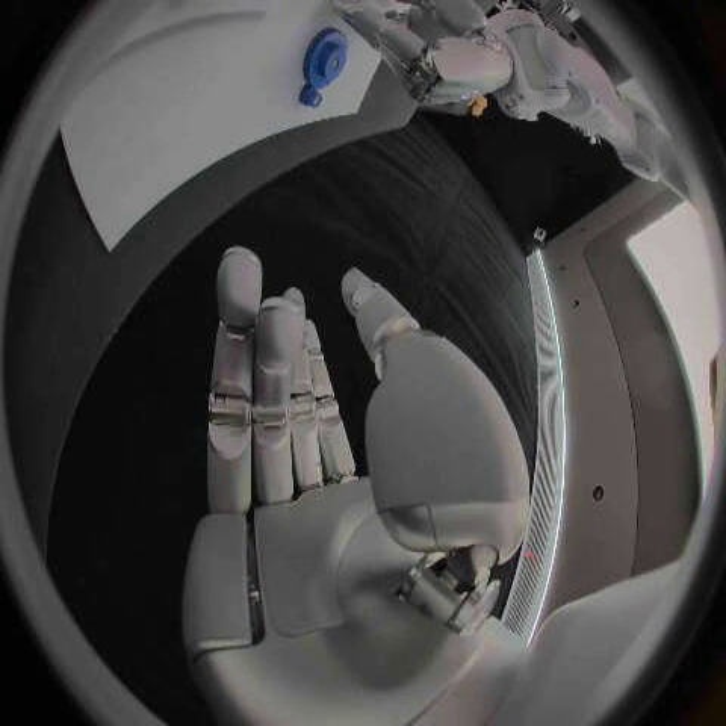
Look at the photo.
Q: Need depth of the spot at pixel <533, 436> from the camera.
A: ~117.8 centimeters
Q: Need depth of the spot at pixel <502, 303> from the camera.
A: ~134.8 centimeters
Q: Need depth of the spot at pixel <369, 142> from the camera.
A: ~105.6 centimeters
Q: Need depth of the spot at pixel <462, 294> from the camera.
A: ~107.0 centimeters
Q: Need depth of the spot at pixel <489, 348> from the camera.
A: ~108.6 centimeters
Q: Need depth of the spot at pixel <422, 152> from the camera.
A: ~139.5 centimeters
